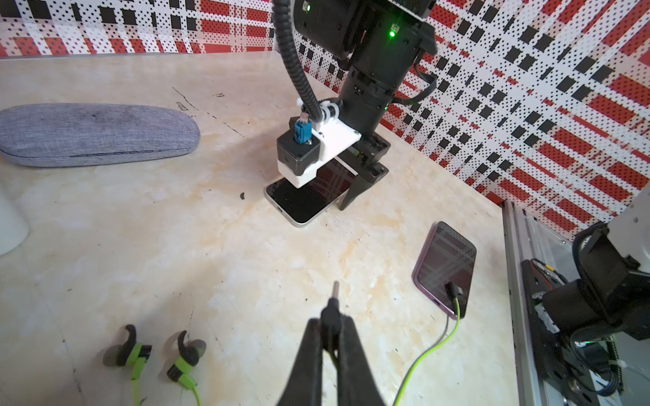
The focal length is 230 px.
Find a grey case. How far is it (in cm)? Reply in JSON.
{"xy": [66, 134], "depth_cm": 21.1}
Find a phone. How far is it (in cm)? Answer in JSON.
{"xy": [448, 255], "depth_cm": 33.9}
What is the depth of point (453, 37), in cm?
49.1
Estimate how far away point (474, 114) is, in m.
0.53
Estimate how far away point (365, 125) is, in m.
0.27
